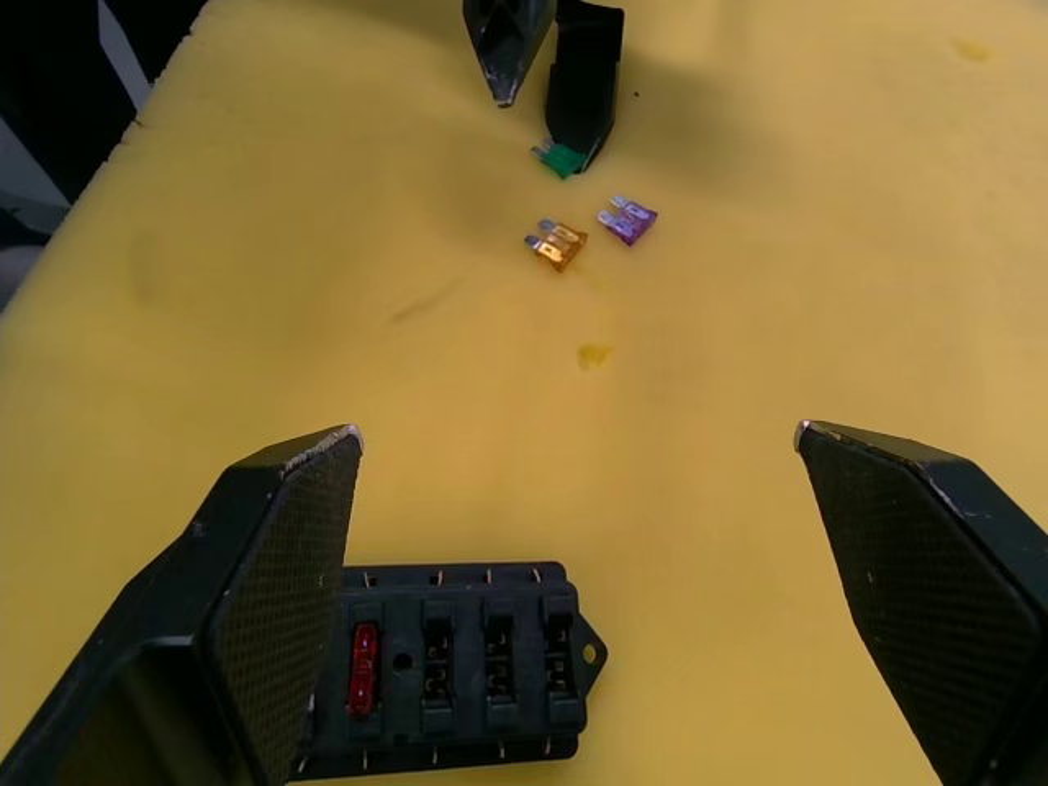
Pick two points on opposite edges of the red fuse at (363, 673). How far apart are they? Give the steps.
True size ≈ 2.0 cm
Endpoints: (360, 716), (367, 623)
Size in the image = √((367 - 360)² + (716 - 623)²) = 93 px
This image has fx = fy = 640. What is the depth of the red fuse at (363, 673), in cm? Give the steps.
Distance = focal length · true size / size in the image = 640 · 2.0 / 93 = 13.8 cm
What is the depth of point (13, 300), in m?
0.20
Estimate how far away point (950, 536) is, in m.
0.07
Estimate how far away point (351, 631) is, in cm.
14.9
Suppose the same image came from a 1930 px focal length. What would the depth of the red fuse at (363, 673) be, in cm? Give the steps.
Distance = focal length · true size / size in the image = 1930 · 2.0 / 93 = 41.5 cm
